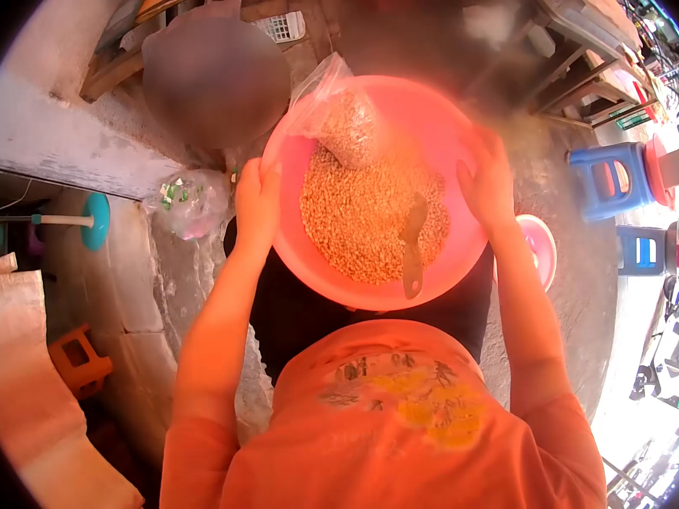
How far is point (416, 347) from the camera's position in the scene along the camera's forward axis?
0.329 m

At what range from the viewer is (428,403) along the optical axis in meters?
0.194

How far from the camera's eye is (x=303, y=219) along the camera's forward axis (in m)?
0.395

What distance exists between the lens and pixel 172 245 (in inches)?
30.66

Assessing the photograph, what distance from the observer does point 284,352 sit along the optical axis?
420 millimetres

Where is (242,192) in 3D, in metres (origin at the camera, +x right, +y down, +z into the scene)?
(-0.115, -0.073, 0.289)

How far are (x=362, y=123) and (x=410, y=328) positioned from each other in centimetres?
28.9

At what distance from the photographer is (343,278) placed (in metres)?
0.363

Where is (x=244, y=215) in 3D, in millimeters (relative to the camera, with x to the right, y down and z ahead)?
(-110, -45, 287)

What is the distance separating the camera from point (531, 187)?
822 millimetres

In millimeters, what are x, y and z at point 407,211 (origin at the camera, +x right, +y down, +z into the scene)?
(102, -65, 381)

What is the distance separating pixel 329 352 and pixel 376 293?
0.105m

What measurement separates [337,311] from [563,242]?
1061mm

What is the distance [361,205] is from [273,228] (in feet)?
0.424

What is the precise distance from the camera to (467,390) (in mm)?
201

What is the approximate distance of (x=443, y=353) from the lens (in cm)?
32.7

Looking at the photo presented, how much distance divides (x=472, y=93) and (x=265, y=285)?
108.7 cm
